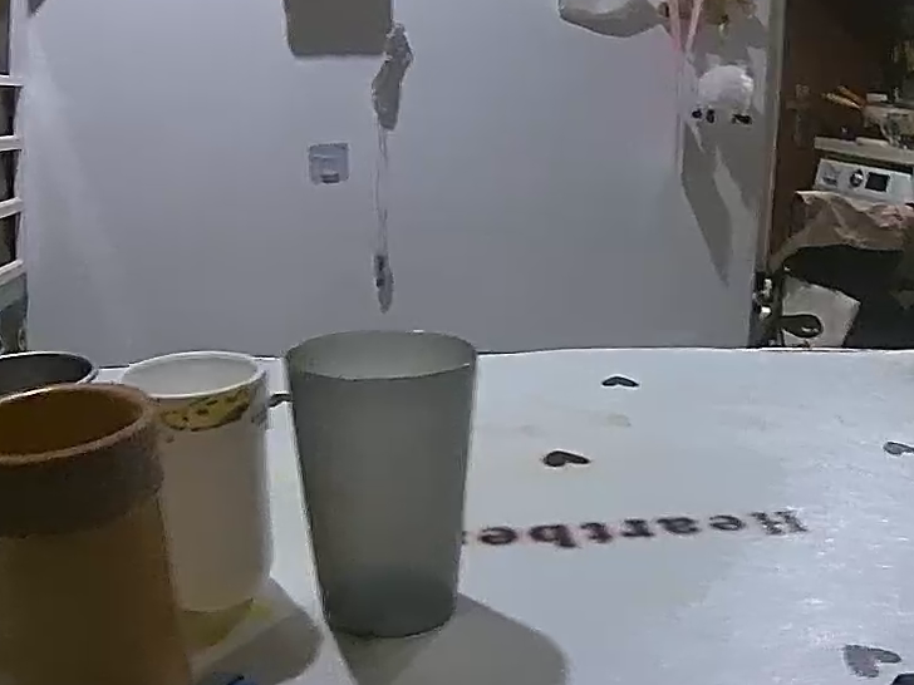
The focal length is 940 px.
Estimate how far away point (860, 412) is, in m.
0.685
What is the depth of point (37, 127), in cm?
114.0
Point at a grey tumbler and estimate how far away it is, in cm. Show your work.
Pixel: (384, 483)
Opposite edges: (381, 330), (381, 639)
Size in pixels = 639 − 330 = 309 px
Real size ≈ 12.7 cm
Distance from the camera = focal length × real size / size in pixels = 940 × 12.7 / 309 = 38.6 cm
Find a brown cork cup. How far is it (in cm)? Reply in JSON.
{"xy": [64, 552], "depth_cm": 23.8}
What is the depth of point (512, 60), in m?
1.259
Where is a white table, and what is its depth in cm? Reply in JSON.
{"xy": [698, 552], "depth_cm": 46.0}
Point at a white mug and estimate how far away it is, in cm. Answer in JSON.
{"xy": [209, 477], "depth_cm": 35.2}
